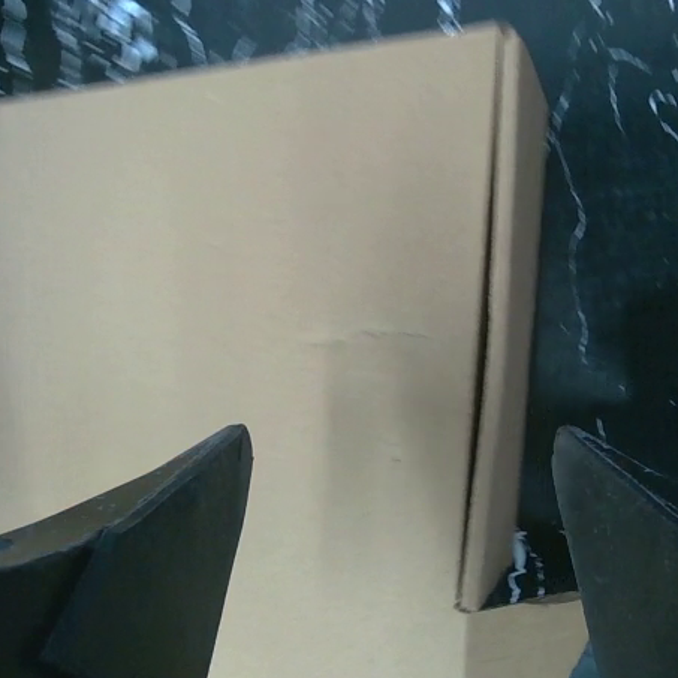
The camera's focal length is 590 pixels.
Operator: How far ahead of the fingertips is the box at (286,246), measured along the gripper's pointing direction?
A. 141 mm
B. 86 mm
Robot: B
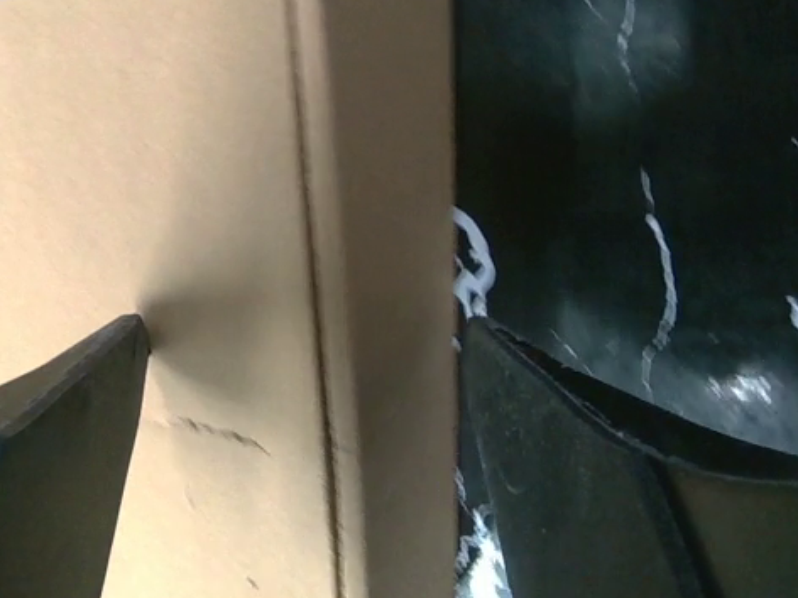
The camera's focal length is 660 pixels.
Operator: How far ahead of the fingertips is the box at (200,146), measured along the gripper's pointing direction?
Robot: 13 mm
